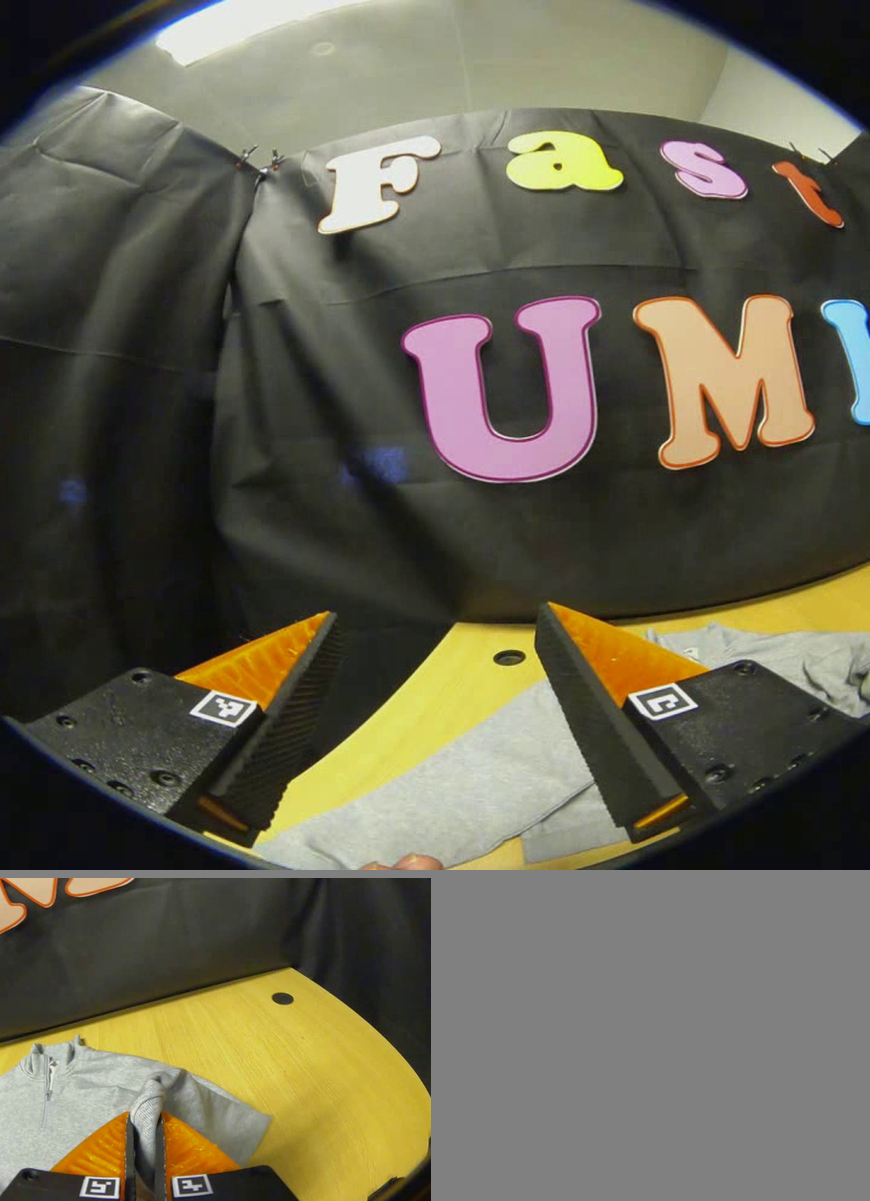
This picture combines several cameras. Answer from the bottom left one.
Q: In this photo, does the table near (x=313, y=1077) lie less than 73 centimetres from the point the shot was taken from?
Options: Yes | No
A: Yes
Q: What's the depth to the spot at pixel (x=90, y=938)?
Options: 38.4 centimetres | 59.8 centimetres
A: 38.4 centimetres
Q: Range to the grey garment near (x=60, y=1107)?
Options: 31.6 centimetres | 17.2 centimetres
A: 31.6 centimetres
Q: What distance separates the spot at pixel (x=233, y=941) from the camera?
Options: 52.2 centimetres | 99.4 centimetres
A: 52.2 centimetres
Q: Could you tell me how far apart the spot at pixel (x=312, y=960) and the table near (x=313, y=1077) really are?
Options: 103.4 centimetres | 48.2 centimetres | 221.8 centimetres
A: 48.2 centimetres
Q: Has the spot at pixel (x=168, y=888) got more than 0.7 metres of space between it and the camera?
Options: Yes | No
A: No
